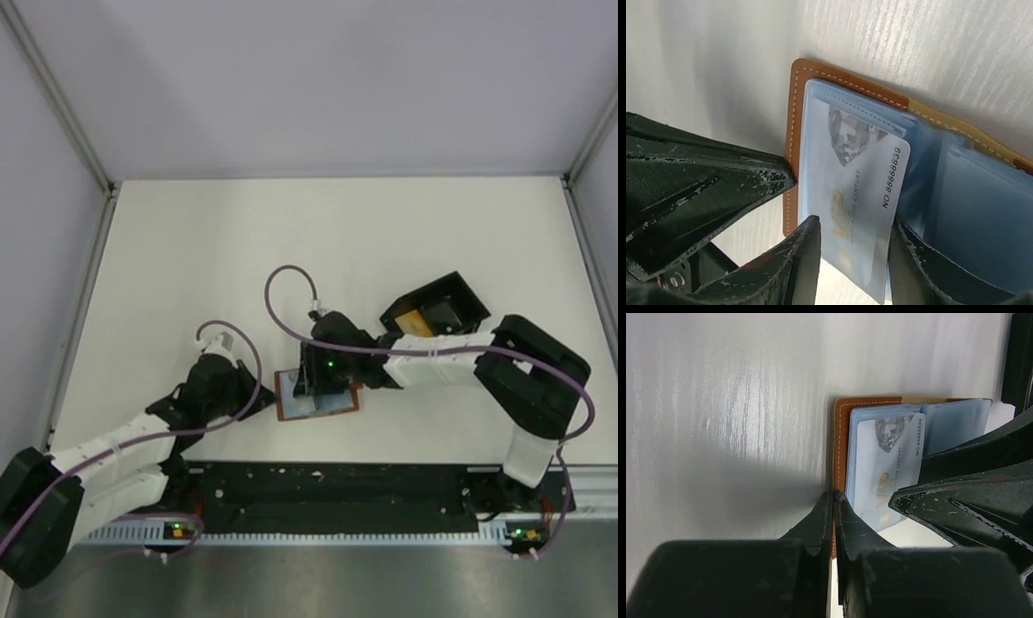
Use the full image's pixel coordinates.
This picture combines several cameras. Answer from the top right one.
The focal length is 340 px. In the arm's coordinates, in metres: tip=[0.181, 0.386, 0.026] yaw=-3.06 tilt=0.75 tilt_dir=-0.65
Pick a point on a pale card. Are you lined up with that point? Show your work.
Pale card: pixel (863, 180)
Going straight down, the gripper lands at: (854, 221)
Error right in the image ≈ 0.006 m
Error up in the image ≈ 0.022 m
Image right, in the arm's axes = (cos(yaw), sin(yaw)) = (cos(-3.06), sin(-3.06)) = (-0.997, -0.082)
Image up, in the arm's axes = (-sin(yaw), cos(yaw)) = (0.082, -0.997)
Move = error right × image right + error up × image up = 0.006 × (-0.997, -0.082) + 0.022 × (0.082, -0.997) = (-0.004, -0.022) m
Goal = tip + move = (0.181, 0.386) + (-0.004, -0.022) = (0.177, 0.364) m
Distance to move = √((-0.004)² + (-0.022)²) = 0.022 m
Lined up (within 0.02 m)? 0.022 ≥ 0.02, so no
